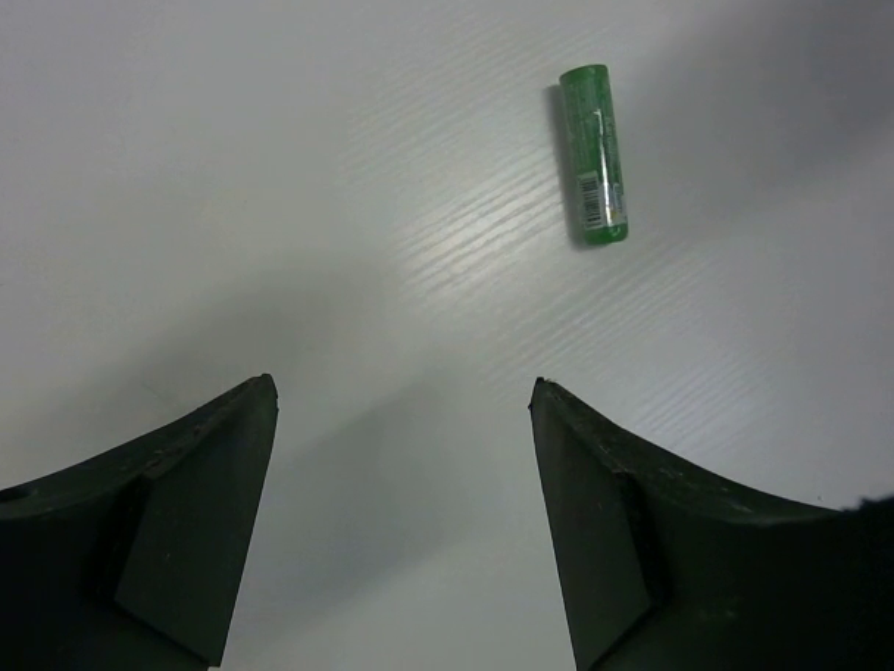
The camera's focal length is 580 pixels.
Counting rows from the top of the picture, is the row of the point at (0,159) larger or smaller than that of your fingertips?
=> The row number is smaller for the point at (0,159).
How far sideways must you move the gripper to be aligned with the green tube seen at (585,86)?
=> 7 cm to the right or so.
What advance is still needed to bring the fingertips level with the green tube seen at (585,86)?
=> 13 cm from the fingertips.
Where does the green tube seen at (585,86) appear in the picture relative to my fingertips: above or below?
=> In the picture, the green tube seen at (585,86) is above the fingertips.
